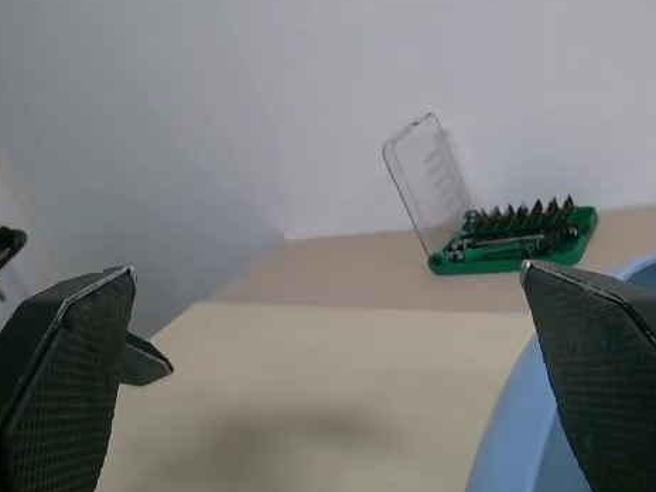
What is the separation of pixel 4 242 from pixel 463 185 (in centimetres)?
54.7

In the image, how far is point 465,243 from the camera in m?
0.623

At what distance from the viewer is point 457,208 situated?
698mm

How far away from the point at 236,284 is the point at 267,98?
28.6cm

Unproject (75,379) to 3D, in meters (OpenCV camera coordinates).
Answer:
(-0.033, 0.018, 0.070)

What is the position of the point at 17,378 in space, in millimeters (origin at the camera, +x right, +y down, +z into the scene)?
(-35, 15, 59)

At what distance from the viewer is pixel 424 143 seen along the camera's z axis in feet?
2.181

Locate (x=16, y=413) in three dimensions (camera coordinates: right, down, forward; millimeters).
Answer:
(-33, 18, 56)

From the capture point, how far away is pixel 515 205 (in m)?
0.693

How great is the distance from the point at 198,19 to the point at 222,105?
12.7 centimetres

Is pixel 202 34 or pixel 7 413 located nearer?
pixel 7 413

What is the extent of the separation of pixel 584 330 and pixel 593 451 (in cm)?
1.8

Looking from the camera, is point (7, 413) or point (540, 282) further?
point (540, 282)

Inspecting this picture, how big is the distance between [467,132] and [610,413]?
2.076 feet

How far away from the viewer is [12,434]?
0.055 m

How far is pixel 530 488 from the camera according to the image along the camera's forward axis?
103mm

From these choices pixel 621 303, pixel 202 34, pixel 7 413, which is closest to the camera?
pixel 7 413

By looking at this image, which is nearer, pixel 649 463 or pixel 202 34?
pixel 649 463

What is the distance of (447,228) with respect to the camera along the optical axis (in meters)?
0.692

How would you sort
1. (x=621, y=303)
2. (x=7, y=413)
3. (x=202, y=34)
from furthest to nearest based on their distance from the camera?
(x=202, y=34), (x=621, y=303), (x=7, y=413)

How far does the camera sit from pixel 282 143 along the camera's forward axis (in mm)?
829

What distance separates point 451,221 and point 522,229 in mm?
114

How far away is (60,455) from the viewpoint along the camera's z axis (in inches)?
2.56
